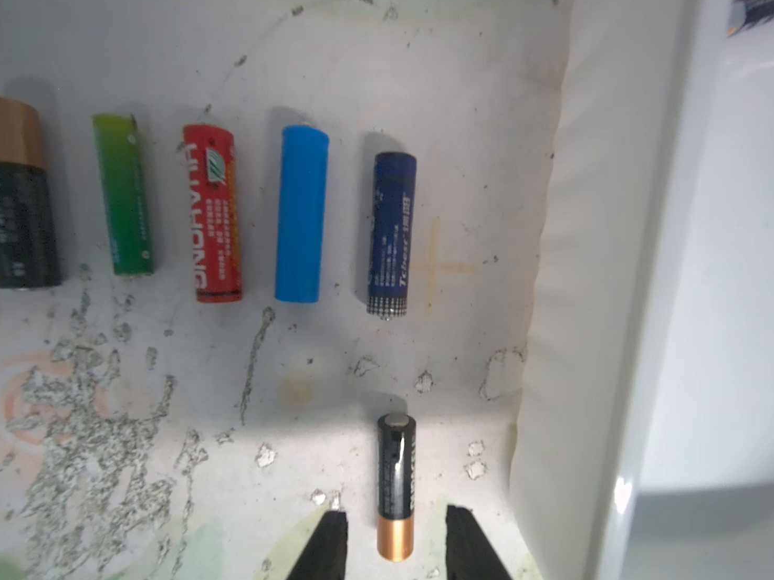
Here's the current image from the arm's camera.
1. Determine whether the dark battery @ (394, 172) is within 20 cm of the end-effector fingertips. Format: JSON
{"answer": true}
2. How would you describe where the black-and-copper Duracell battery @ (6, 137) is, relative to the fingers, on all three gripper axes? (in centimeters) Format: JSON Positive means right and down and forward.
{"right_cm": -10.5, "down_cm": -8.4, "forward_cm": 4.2}
